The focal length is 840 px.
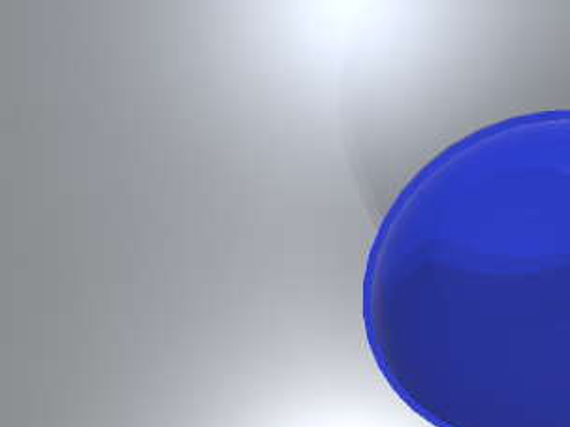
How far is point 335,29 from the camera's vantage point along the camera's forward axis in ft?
0.943

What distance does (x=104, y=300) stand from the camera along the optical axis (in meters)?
0.324

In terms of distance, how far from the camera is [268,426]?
344 mm

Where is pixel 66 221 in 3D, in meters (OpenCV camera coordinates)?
(-0.081, 0.003, 0.313)

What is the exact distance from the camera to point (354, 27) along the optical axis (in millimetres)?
287

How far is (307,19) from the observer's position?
28.6 centimetres

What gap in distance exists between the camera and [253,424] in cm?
34.4

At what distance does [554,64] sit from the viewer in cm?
29.1

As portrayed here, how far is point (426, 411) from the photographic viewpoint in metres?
0.295
